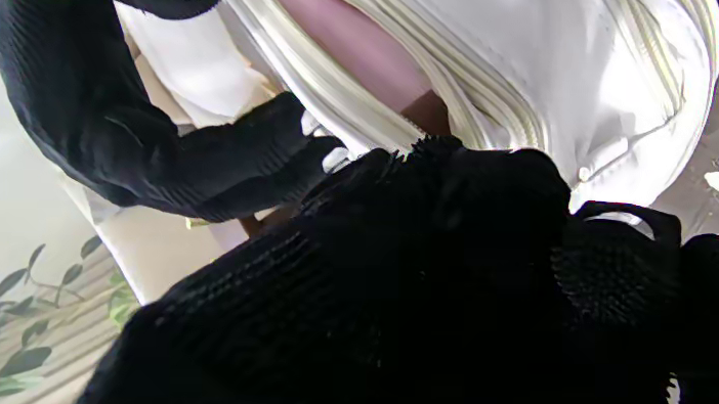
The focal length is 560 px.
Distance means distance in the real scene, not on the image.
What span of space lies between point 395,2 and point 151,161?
9.3cm

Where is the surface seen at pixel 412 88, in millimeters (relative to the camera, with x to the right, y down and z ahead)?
(17, -35, 171)

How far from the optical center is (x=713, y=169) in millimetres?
203

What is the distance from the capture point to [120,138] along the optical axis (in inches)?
7.45

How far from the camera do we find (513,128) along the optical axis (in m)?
0.161

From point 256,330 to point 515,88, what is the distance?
11.9 cm

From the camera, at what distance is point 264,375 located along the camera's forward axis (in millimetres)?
66

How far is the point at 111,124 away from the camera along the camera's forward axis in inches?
7.55

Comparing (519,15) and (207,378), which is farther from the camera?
(519,15)

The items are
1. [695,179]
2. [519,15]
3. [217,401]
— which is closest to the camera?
[217,401]

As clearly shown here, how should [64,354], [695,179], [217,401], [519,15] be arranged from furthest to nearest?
[64,354] → [695,179] → [519,15] → [217,401]

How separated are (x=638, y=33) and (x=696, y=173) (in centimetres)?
7.8

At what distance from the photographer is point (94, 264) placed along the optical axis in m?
0.811

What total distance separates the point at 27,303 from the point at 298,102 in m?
0.754

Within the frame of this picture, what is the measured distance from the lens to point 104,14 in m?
0.206

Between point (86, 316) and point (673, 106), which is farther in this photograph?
point (86, 316)

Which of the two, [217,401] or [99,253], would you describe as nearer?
[217,401]

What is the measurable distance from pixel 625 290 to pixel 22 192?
899 mm

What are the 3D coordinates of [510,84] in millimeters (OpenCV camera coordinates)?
(45, -35, 160)

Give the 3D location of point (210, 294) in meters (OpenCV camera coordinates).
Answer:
(-0.018, 0.011, 0.071)

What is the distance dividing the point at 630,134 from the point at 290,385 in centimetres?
15.3

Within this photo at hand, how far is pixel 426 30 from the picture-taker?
0.166 meters

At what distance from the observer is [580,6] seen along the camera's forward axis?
167 millimetres
